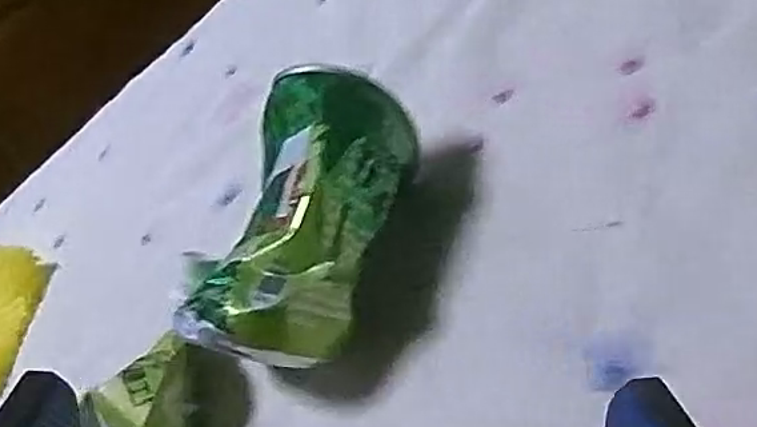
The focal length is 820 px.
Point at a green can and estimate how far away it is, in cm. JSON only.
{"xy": [341, 147], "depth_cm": 22.8}
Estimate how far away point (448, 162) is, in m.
0.256
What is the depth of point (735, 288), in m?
0.161
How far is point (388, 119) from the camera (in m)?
0.238
